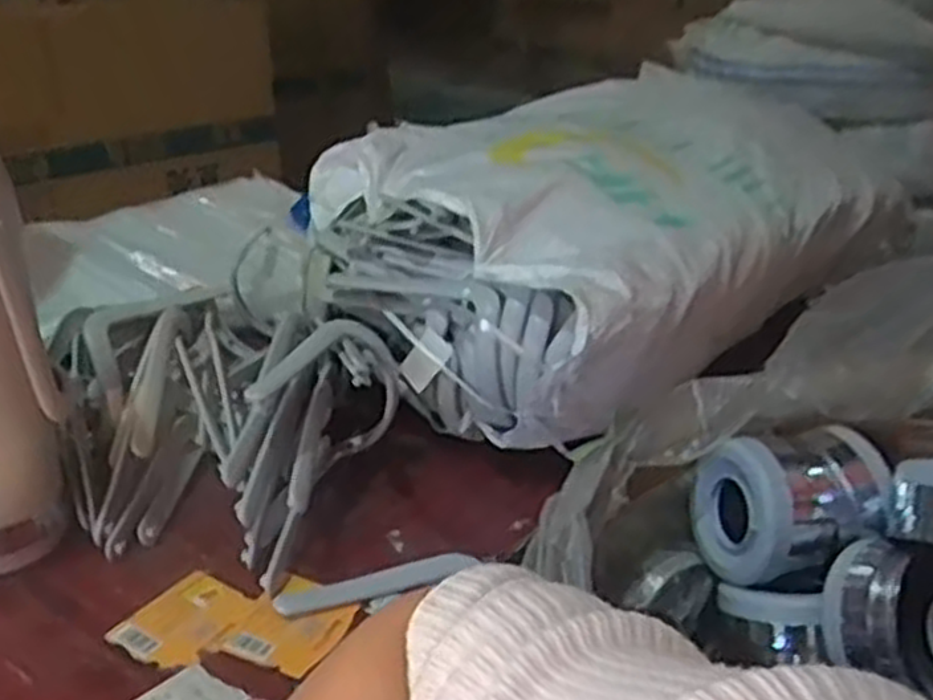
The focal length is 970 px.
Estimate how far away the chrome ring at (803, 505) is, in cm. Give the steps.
Opposite edges: (690, 505), (889, 505)
True size ≈ 18.2 cm
Size in pixels = 889 - 690 = 199 px
Distance = focal length · true size / size in pixels = 970 · 18.2 / 199 = 88.7 cm
